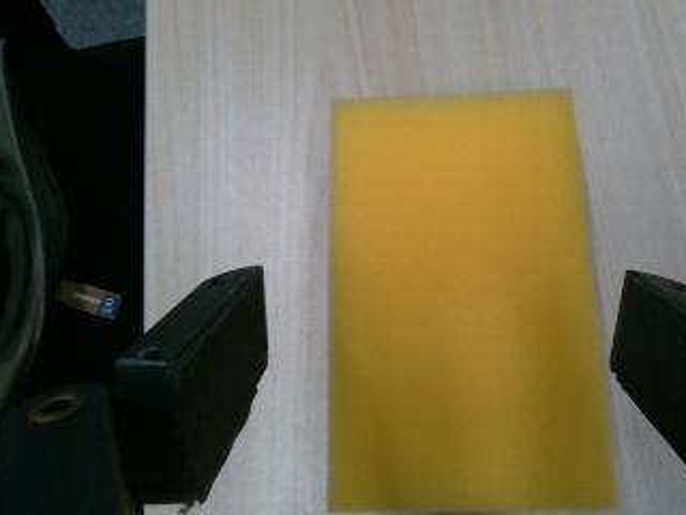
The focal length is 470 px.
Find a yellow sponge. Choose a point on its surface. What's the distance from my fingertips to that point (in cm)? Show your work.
Where the fingertips would meet: pixel (430, 293), depth ~ 11.2 cm
Yellow sponge: pixel (468, 430), depth ~ 11.2 cm
Forward = object depth - fingertip depth = 11.2 - 11.2 = 0.0 cm
Right of the fingertips ~ 0.9 cm
Down from the fingertips ~ 3.3 cm
Straight-line distance = sqrt(forward**2 + right**2 + down**2) = sqrt(0.0**2 + 0.9**2 + 3.3**2) = 3.4 cm
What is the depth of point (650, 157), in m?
0.158
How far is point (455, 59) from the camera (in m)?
0.171
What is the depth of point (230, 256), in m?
0.162
